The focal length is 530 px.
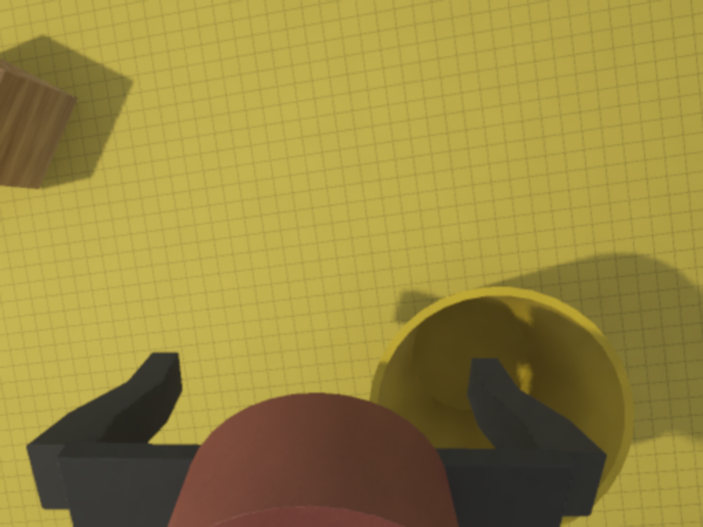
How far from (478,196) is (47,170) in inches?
9.23

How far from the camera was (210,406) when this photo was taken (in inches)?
11.50

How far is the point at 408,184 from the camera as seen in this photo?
0.27 metres

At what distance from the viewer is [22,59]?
288 millimetres

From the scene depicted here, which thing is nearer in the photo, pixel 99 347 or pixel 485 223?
pixel 485 223

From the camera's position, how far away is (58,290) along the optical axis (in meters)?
0.30

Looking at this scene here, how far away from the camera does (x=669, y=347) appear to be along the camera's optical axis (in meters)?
0.26

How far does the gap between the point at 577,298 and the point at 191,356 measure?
207 mm

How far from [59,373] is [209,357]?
3.51 inches

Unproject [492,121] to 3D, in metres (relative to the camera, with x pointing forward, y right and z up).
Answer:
(0.265, 0.071, 0.071)

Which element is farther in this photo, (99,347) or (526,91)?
(99,347)

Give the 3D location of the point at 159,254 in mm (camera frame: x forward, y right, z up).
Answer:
(288, -105, 5)

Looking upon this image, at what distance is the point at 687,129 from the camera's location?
0.26m

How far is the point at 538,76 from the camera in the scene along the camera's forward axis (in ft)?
0.85

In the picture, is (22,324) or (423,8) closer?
(423,8)

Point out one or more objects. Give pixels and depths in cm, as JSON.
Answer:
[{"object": "cup", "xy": [530, 354], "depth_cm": 26.4}]

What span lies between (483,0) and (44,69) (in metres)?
0.23

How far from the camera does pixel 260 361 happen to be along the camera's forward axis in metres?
0.29
